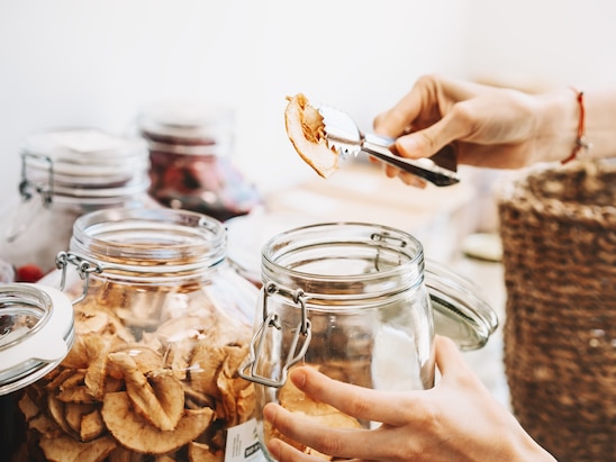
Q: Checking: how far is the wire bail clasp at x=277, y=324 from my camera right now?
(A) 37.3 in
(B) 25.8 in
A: B
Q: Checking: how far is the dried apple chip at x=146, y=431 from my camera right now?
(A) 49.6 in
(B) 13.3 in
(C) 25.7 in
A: C
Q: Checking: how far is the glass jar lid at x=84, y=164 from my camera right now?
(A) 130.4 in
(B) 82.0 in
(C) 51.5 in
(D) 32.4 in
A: D
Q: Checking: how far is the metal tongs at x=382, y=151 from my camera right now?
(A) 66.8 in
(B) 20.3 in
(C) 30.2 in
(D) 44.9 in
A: C
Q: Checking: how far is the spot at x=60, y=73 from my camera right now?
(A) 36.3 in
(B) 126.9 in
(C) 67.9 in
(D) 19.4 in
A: A
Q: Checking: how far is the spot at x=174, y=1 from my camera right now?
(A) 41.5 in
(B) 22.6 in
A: A
